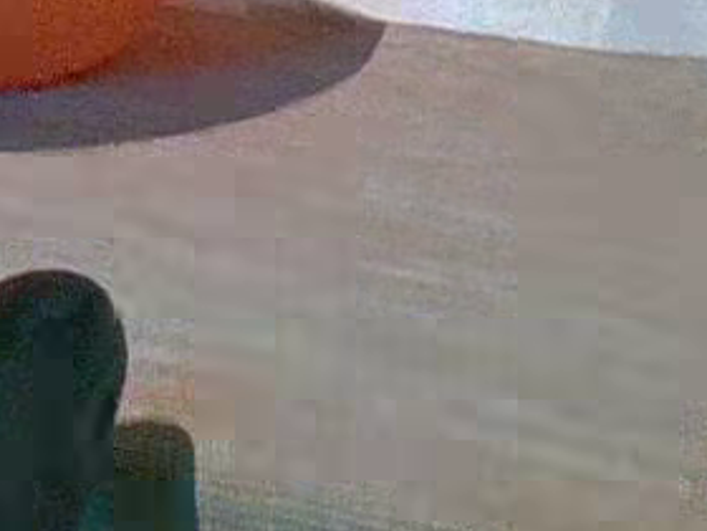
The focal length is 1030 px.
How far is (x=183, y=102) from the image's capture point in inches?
9.29

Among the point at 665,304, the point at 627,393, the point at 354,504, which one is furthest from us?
the point at 665,304

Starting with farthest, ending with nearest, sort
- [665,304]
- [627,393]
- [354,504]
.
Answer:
[665,304]
[627,393]
[354,504]

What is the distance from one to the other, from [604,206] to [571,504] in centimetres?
9.4

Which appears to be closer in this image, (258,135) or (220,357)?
(220,357)

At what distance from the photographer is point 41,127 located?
8.48 inches

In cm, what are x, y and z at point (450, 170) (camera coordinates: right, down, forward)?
(2.0, -2.0, 21.2)

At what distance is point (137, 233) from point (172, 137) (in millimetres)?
47

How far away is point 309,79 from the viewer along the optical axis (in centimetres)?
26.0

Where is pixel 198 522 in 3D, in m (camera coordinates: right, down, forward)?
(-0.018, 0.030, 0.119)

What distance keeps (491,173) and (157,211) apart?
0.071 metres

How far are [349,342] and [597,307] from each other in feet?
0.139

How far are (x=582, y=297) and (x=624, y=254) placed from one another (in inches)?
0.82

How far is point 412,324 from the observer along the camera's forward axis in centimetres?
15.4

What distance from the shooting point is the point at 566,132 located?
23.9cm

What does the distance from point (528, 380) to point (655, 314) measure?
1.24 inches

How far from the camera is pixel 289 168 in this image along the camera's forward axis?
0.207 metres

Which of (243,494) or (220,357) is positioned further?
(220,357)

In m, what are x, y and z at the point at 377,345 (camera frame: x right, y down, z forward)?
(0.004, 0.012, 0.148)

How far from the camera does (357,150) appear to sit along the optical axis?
21.9 centimetres

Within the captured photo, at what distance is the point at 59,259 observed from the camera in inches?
6.44

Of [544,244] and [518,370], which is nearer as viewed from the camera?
[518,370]

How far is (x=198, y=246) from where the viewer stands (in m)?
0.172
